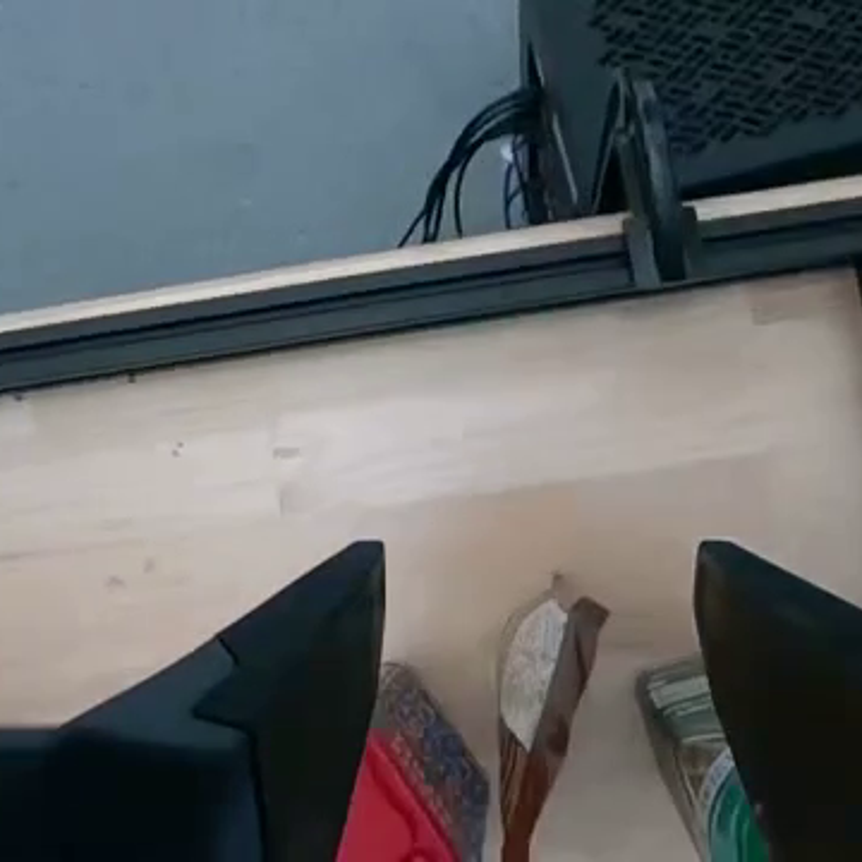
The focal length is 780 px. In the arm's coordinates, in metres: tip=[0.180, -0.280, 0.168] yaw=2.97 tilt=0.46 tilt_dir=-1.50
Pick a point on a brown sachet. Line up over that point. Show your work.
Brown sachet: at (561, 642)
Where the gripper would land: (550, 527)
Error right in the picture ≈ 0.003 m
Error up in the picture ≈ -0.023 m
Picture right, in the arm's axes = (cos(yaw), sin(yaw)) = (cos(2.97), sin(2.97)) = (-0.985, 0.171)
Picture up, in the arm's axes = (-sin(yaw), cos(yaw)) = (-0.171, -0.985)
Move = error right × picture right + error up × picture up = 0.003 × (-0.985, 0.171) + (-0.023) × (-0.171, -0.985) = (0.001, 0.023) m
New position = tip + move = (0.180, -0.280) + (0.001, 0.023) = (0.181, -0.257) m
Length of the move = √(0.001² + 0.023²) = 0.023 m
Lined up before the move (within 0.02 m)? 0.023 ≥ 0.02, so no
